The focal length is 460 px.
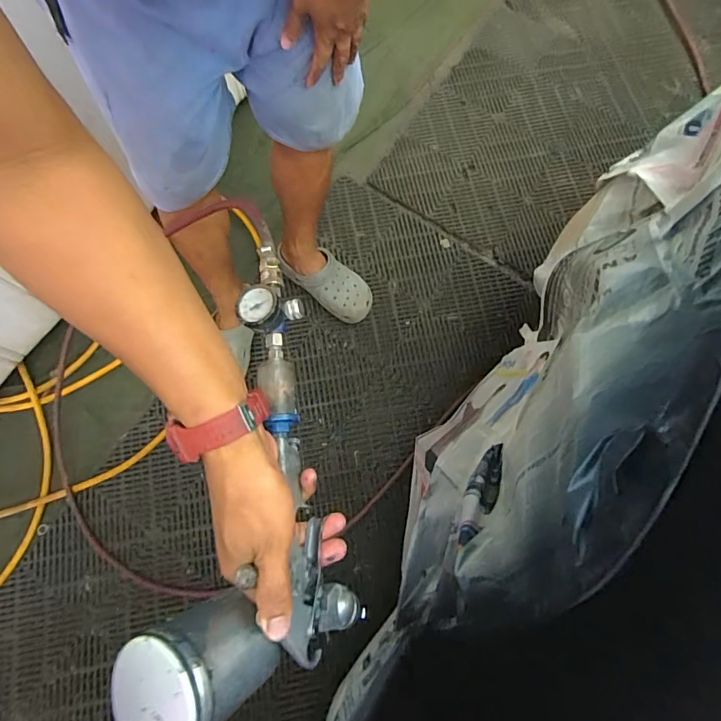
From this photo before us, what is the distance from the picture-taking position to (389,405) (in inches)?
44.36

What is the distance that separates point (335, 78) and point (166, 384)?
537mm

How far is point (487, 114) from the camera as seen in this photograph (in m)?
1.313

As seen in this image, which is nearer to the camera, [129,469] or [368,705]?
[368,705]

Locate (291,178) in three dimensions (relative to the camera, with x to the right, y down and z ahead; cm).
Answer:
(-13.3, -35.0, 85.1)

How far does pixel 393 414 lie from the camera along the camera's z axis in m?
1.121

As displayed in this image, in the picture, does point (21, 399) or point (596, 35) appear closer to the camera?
point (21, 399)

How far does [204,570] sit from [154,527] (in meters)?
0.151

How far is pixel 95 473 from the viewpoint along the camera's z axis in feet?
3.454

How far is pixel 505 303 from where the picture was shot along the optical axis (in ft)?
3.853

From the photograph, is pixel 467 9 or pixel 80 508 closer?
pixel 80 508

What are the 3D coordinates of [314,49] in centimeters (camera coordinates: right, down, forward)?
(-6.1, -41.0, 57.1)

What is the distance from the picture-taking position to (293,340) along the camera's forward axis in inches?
45.39

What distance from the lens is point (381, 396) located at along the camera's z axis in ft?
3.716

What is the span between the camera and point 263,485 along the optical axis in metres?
0.341

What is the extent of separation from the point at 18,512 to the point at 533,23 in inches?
77.40

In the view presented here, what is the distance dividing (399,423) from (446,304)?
330 mm

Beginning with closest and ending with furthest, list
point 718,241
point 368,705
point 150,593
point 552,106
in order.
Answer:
point 718,241 < point 368,705 < point 150,593 < point 552,106

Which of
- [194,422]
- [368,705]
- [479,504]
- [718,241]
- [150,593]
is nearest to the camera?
[194,422]

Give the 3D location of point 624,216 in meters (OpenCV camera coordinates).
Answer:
(0.410, -0.226, 0.704)

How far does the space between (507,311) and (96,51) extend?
3.213ft

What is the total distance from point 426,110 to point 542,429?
1.187 m

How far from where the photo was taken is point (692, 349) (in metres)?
0.342
